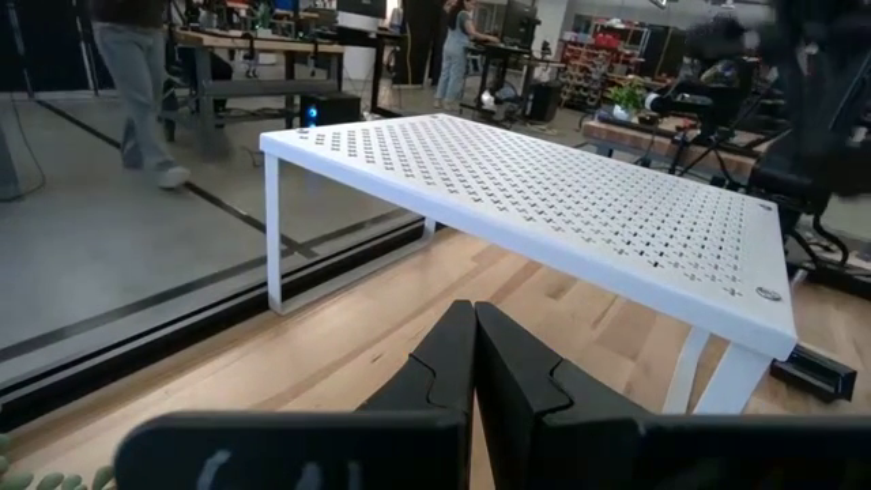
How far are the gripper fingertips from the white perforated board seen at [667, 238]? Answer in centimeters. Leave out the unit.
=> 16.7
